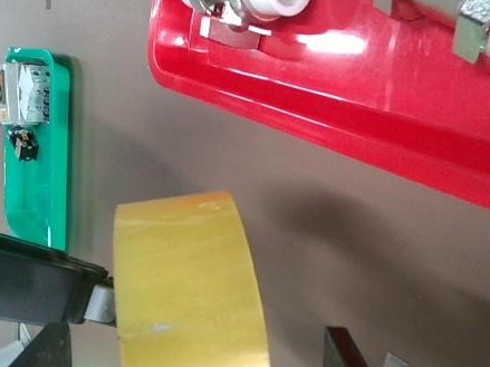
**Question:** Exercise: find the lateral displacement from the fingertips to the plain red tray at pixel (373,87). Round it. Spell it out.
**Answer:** nine centimetres right

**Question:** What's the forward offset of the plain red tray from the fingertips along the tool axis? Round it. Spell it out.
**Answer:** nine centimetres

